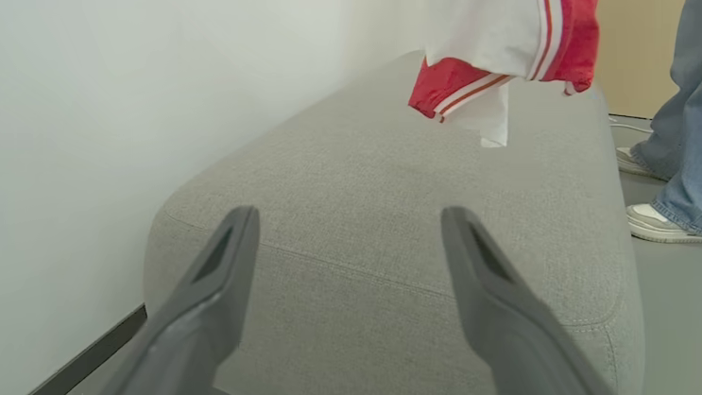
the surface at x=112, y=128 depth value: 0.716 m
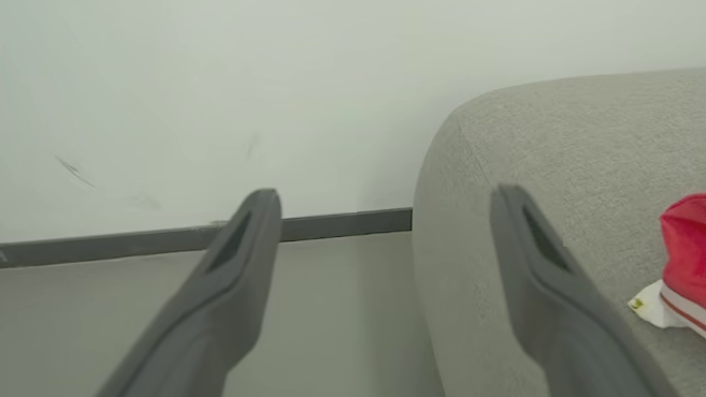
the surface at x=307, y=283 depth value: 0.842 m
